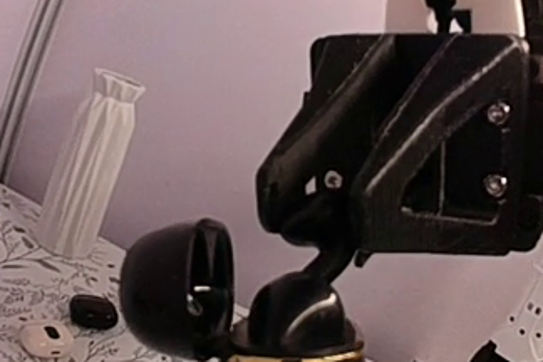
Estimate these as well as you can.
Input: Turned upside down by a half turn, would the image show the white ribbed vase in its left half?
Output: no
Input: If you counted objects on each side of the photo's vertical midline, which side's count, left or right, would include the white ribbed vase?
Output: left
